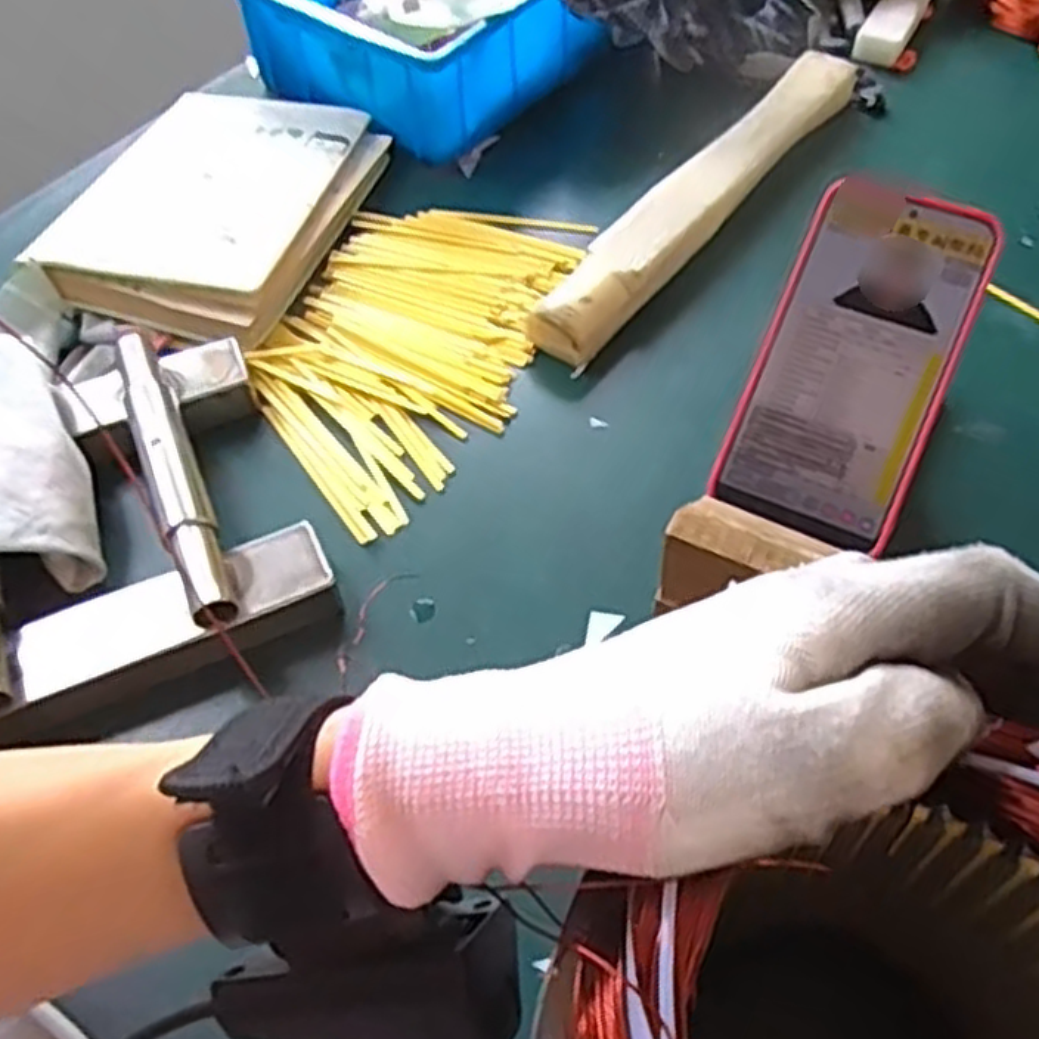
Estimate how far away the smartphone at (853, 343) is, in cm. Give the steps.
Edge pixels: (923, 196), (791, 528)
Physical size parallel to the image plane ≈ 16.1 cm
Apparent size = √((923 - 791)² + (528 - 196)²) = 357 px
Focal length ≈ 990 px
Depth = focal length × physical size / apparent size = 990 × 16.1 / 357 = 44.6 cm
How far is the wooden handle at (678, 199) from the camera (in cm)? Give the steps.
Edge pixels: (542, 351), (836, 57)
Physical size parallel to the image plane ≈ 26.2 cm
Apparent size = √((836 - 542)² + (351 - 57)²) = 416 px
Depth = focal length × physical size / apparent size = 990 × 26.2 / 416 = 62.4 cm
